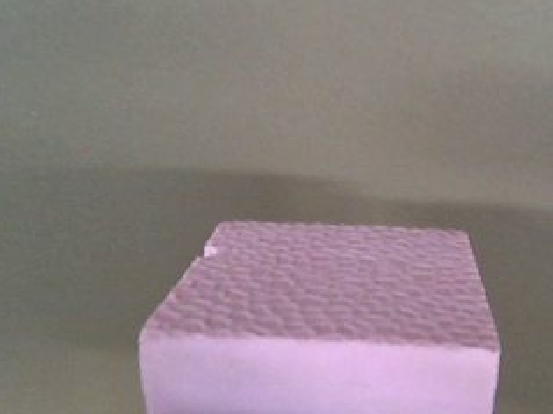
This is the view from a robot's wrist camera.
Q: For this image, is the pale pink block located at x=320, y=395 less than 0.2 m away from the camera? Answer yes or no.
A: Yes
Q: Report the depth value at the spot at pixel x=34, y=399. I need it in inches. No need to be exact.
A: 11 in
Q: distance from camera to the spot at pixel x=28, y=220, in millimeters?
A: 251 mm
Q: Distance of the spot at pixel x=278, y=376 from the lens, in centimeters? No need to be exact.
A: 11 cm
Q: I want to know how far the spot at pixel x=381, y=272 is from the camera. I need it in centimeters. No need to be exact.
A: 14 cm
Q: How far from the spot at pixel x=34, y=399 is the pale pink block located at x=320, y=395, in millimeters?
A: 193 mm
